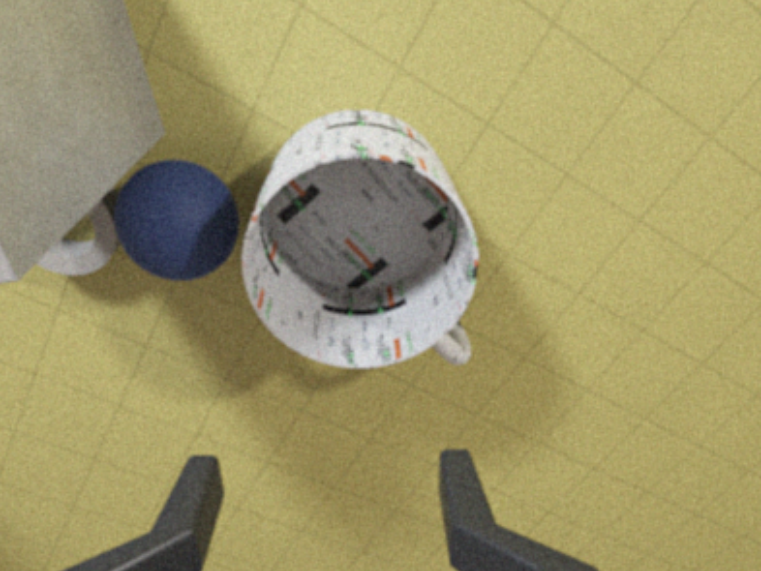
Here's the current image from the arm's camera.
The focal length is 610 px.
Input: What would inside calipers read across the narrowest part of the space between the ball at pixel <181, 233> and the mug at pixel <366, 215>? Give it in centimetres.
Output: 0.9
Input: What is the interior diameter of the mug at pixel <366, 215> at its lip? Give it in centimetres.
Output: 9.4
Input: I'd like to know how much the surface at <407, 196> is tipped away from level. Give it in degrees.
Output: 0
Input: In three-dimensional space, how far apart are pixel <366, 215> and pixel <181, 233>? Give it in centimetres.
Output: 9.7
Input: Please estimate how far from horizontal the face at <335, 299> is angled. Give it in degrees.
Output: 88
